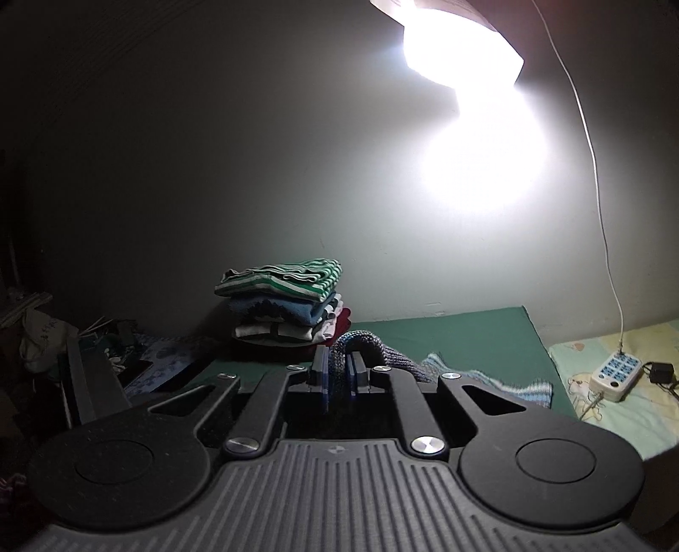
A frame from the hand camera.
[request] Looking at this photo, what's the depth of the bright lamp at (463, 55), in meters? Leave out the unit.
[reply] 0.456
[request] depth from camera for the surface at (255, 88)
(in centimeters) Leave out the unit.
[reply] 77.5
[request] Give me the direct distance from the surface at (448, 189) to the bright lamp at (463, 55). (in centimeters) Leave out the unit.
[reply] 34.0
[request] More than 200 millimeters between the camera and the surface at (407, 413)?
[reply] No.
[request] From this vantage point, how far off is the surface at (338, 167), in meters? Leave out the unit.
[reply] 0.782
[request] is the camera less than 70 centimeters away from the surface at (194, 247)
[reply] No.
